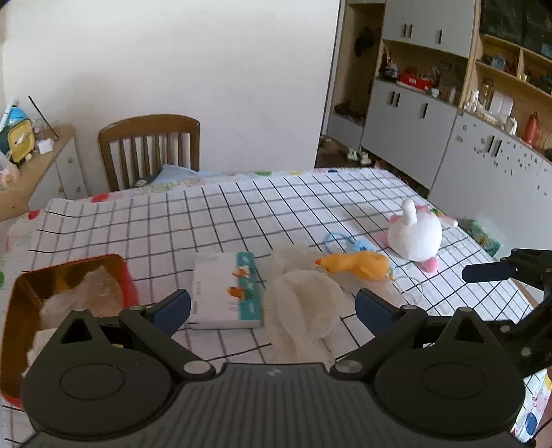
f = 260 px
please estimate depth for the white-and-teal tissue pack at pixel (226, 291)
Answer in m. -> 0.307
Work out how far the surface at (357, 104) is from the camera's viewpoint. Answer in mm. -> 2672
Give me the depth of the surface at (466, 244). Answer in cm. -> 46.7
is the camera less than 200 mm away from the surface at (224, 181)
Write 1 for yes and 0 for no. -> 0
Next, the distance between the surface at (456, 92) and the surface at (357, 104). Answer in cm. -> 131.5
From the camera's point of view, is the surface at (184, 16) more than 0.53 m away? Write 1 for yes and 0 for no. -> 1
